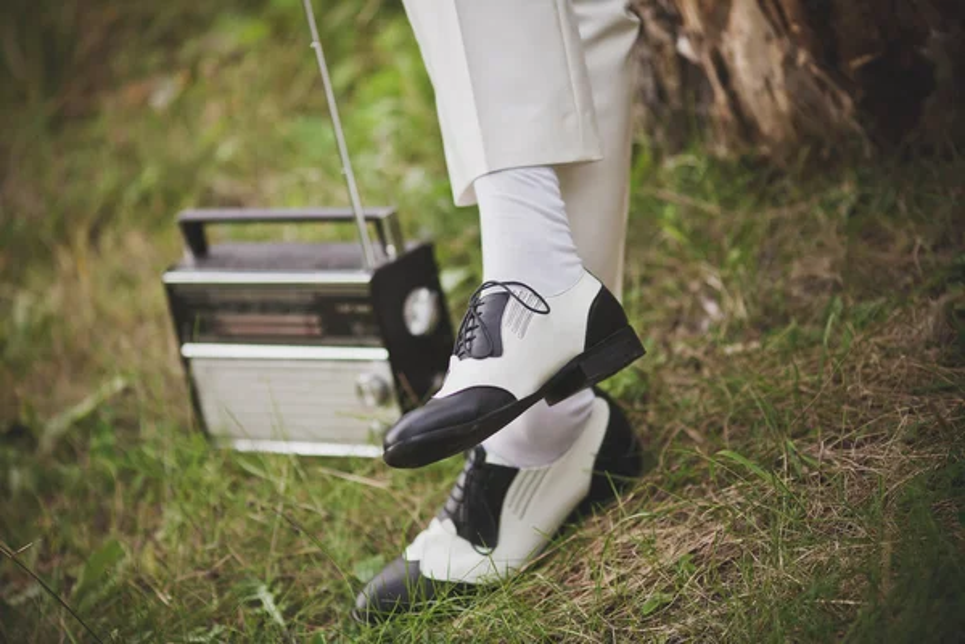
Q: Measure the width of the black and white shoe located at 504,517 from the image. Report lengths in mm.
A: about 115mm
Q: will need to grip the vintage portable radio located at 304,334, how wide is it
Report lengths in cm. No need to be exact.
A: about 28cm
